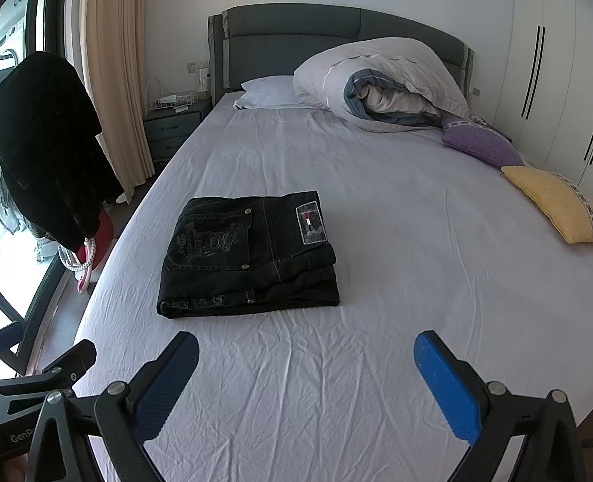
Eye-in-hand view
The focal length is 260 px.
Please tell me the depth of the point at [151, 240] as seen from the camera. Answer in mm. Around 459 millimeters.
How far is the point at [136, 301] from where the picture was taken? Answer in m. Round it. Around 0.35 meters.
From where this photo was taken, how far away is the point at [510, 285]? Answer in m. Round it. Around 0.37 meters.
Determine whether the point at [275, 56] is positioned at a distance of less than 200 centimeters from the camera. Yes.
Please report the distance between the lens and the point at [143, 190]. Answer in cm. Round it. Around 177 centimeters.
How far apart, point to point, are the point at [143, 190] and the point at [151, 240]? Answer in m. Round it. Around 1.64 meters.
